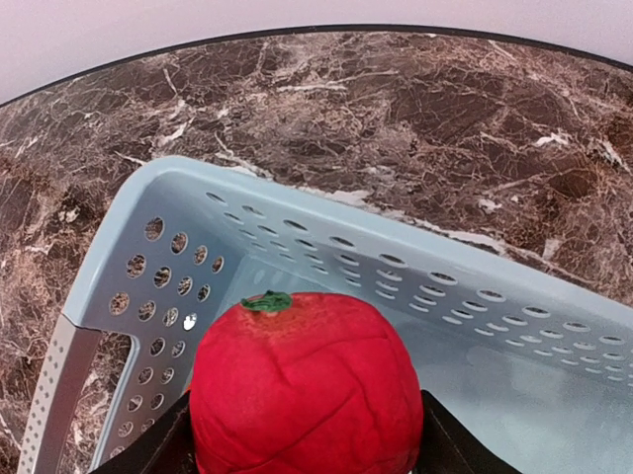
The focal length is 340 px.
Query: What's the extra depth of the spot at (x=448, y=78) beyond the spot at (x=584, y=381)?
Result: 7.6 centimetres
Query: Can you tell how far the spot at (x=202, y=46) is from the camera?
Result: 25.7 centimetres
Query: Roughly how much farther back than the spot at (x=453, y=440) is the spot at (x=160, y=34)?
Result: 21.5 centimetres
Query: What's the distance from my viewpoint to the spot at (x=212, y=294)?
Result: 15.6 centimetres
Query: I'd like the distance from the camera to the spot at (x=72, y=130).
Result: 26.2 centimetres
